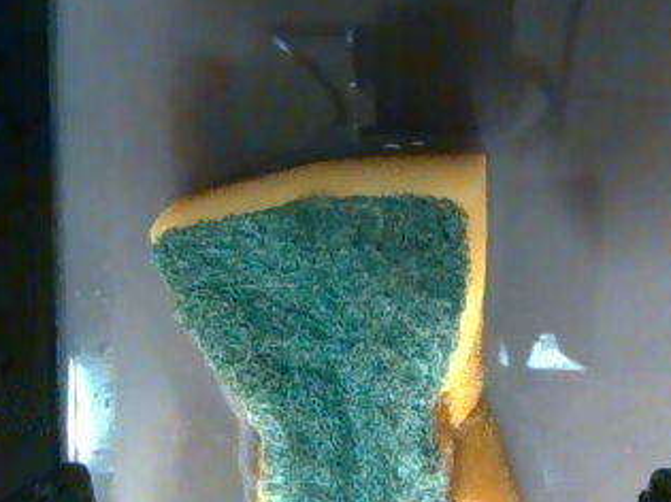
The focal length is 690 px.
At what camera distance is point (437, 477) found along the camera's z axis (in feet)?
0.361

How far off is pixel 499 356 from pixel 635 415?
30 mm

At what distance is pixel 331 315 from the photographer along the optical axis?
0.107m

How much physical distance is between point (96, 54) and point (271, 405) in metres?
0.073

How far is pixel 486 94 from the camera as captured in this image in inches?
4.88

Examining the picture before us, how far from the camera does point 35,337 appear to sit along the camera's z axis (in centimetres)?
13.9

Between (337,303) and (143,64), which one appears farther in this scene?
(143,64)

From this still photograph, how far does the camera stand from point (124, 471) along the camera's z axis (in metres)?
0.154

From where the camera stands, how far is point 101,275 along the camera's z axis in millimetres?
142

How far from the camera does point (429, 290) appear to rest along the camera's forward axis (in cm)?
10.5

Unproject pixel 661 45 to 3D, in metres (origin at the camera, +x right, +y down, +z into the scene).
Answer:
(0.057, -0.036, 0.118)

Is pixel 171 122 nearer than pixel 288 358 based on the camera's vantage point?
No

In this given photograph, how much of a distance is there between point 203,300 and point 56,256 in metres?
0.048

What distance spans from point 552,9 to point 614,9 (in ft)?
0.035

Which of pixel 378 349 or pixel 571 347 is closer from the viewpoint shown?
pixel 378 349

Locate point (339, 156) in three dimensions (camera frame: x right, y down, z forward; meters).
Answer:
(0.001, -0.018, 0.130)

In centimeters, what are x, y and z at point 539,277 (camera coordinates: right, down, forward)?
(3.9, 0.5, 13.1)

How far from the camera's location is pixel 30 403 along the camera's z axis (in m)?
0.141

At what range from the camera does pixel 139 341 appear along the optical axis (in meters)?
0.145

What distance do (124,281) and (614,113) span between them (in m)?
0.100

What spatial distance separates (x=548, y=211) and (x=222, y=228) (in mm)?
61
